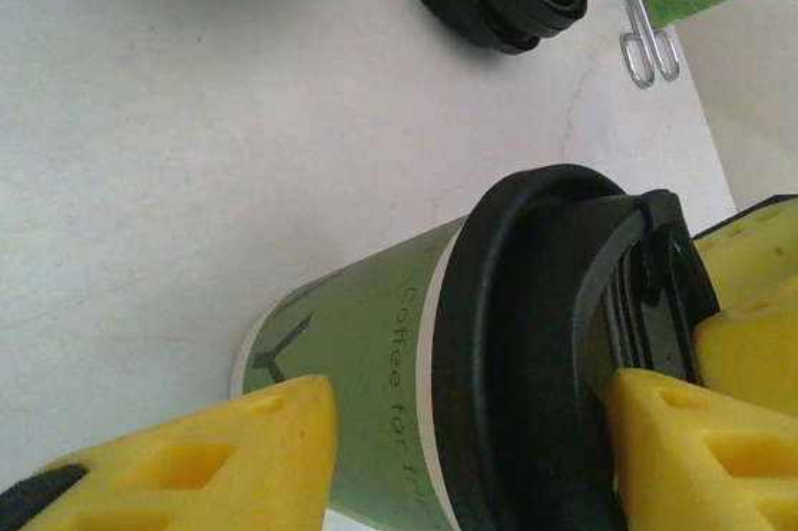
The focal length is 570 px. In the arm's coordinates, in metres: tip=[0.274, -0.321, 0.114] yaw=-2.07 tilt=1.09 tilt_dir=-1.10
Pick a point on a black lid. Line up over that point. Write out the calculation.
Black lid: at (530, 352)
Going straight down, the gripper lands at: (468, 403)
Error right in the picture ≈ 0.001 m
Error up in the picture ≈ 0.007 m
Picture right, in the arm's axes = (cos(yaw), sin(yaw)) = (cos(-2.07), sin(-2.07)) = (-0.479, -0.878)
Picture up, in the arm's axes = (-sin(yaw), cos(yaw)) = (0.878, -0.479)
Move = error right · picture right + error up · picture up = 0.001 · (-0.479, -0.878) + 0.007 · (0.878, -0.479) = (0.006, -0.004) m
Target = tip + move = (0.274, -0.321) + (0.006, -0.004) = (0.280, -0.325) m
Length of the move = √(0.006² + (-0.004)²) = 0.007 m
Lined up before moving (within 0.02 m)? 0.007 < 0.02, so yes
